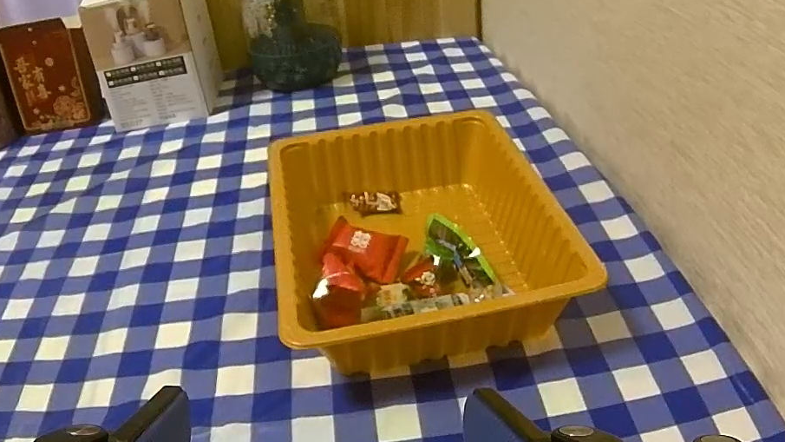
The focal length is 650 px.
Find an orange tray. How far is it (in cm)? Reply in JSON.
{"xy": [546, 200], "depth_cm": 47.3}
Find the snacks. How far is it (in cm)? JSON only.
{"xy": [367, 247], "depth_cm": 52.0}
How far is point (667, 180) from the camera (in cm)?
49.0
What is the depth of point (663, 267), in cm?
48.4
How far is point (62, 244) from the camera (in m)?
0.637
